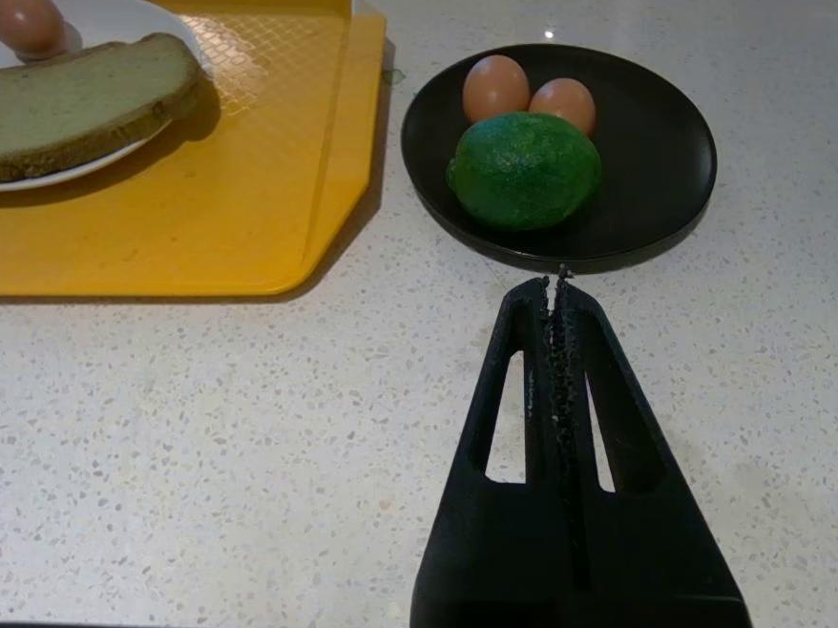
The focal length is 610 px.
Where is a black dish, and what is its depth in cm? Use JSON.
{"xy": [645, 205], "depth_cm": 37.7}
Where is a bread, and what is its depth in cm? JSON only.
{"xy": [64, 108], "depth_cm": 36.2}
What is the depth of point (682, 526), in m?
0.079
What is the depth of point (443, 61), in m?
0.446
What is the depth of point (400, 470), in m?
0.292
